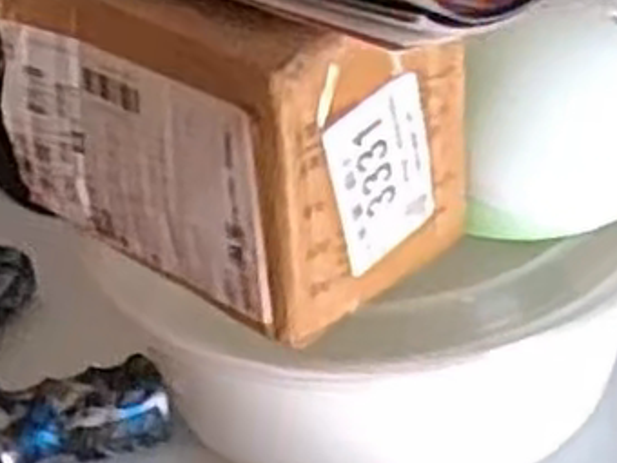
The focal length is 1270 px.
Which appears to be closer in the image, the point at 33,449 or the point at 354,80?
the point at 354,80

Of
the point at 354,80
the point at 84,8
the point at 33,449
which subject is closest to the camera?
the point at 354,80

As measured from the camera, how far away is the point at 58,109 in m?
0.441

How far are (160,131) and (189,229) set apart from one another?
0.033 meters

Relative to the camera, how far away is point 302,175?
1.222 feet

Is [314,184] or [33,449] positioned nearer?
[314,184]

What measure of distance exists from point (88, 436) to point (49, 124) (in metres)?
0.125

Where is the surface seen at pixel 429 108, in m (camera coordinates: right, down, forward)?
(0.039, -0.040, 0.410)

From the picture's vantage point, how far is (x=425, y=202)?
1.381 ft

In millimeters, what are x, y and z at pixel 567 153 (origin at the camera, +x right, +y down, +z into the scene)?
(92, -28, 450)

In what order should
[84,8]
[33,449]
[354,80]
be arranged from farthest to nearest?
1. [33,449]
2. [84,8]
3. [354,80]

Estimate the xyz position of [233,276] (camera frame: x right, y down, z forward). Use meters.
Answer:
(-0.024, 0.014, 0.402)

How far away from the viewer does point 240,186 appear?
38.3cm

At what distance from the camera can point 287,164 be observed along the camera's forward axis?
0.367 meters

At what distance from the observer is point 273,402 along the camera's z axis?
1.607 feet

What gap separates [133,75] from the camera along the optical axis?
401 millimetres

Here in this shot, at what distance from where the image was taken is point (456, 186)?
0.432 meters

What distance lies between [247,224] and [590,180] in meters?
0.137

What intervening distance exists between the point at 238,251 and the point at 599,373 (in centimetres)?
18.9

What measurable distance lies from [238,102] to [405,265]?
9.5 centimetres

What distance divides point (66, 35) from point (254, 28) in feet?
0.309

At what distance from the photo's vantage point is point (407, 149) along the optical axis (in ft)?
1.323

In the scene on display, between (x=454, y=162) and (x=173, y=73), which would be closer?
(x=173, y=73)
